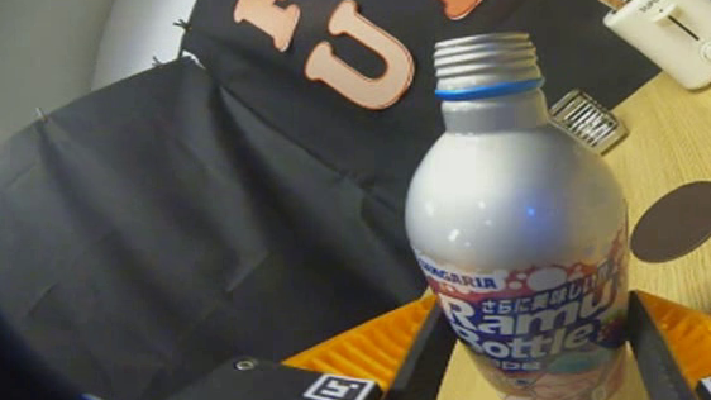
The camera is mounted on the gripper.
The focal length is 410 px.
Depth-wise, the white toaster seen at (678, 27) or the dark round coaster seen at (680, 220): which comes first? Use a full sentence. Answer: For the white toaster seen at (678, 27) versus the dark round coaster seen at (680, 220), closer to the camera is the dark round coaster.
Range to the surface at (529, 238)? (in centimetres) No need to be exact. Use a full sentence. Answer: The camera is separated from the surface at (529, 238) by 9 centimetres.
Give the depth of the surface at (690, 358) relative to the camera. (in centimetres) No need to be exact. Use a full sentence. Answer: In this image, the depth of the surface at (690, 358) is roughly 7 centimetres.
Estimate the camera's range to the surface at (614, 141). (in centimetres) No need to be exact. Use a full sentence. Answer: Relative to the camera, the surface at (614, 141) sits at a depth of 52 centimetres.
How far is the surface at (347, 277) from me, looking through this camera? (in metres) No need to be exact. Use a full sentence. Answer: Relative to the camera, the surface at (347, 277) sits at a depth of 1.39 metres.
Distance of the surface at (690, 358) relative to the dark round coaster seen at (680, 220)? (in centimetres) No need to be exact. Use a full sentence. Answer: Taking depth into account, the dark round coaster seen at (680, 220) and the surface at (690, 358) are 27 centimetres apart.
